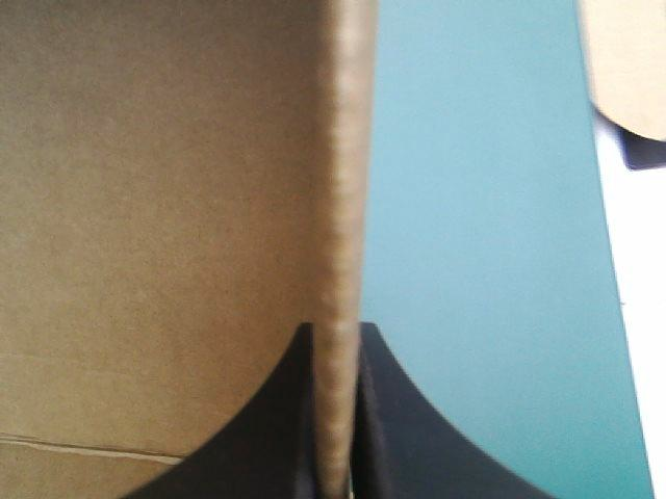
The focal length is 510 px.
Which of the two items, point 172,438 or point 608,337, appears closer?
point 172,438

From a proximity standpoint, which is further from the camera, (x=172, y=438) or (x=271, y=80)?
(x=172, y=438)

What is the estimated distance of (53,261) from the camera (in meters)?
0.185

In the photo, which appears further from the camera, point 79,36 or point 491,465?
point 79,36

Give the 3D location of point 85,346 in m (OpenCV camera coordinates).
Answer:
(-0.091, 0.045, 0.191)

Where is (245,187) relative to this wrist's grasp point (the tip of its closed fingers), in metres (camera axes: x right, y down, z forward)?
(-0.030, -0.045, 0.049)

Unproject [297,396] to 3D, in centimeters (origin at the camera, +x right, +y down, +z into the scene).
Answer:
(-0.6, 2.8, 8.5)

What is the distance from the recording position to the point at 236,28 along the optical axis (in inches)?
6.26

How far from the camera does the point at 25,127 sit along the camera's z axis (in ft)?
0.572

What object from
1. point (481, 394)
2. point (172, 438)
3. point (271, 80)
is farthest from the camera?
point (481, 394)

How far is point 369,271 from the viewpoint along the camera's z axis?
0.363 meters

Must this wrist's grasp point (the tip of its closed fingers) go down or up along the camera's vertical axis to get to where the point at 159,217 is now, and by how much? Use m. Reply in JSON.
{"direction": "up", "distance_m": 0.035}

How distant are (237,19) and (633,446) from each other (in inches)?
14.63

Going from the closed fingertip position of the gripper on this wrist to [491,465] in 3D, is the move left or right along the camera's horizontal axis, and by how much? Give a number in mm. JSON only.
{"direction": "right", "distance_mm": 19}

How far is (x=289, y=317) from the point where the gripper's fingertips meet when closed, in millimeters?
60

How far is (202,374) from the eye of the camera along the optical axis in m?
0.189

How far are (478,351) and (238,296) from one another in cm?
23.1

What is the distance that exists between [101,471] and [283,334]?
96 mm

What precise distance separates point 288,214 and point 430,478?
4.64 inches

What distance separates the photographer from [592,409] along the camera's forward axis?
355 mm

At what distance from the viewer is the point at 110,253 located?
0.595 ft

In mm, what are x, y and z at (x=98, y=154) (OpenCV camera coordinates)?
(-78, -24, 174)

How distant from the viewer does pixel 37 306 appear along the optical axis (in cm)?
19.0

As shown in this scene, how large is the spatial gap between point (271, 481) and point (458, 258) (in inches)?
12.70

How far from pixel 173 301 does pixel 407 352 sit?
0.212 meters

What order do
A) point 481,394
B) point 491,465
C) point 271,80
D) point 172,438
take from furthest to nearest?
point 481,394 → point 172,438 → point 271,80 → point 491,465

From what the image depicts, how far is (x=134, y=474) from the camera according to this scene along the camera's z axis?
0.203 meters
